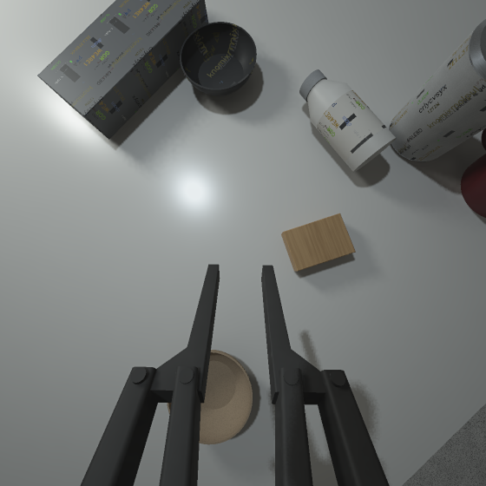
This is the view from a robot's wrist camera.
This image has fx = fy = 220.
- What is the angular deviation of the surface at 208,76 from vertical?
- around 90 deg
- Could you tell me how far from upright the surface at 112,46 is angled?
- around 90 deg
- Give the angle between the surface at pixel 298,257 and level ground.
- around 1 deg
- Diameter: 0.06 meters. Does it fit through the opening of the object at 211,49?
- yes
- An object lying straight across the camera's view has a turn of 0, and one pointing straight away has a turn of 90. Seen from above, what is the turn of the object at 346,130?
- around 55 deg
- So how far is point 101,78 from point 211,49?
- around 0.15 meters
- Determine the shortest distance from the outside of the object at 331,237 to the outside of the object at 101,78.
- around 0.25 meters
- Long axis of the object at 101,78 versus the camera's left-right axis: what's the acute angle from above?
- around 49 deg
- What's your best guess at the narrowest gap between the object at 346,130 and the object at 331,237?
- around 0.05 meters
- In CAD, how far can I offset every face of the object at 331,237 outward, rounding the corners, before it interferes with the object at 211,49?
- around 0.18 meters
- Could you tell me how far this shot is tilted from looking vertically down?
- around 8 deg
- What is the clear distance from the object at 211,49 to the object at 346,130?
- around 0.06 meters
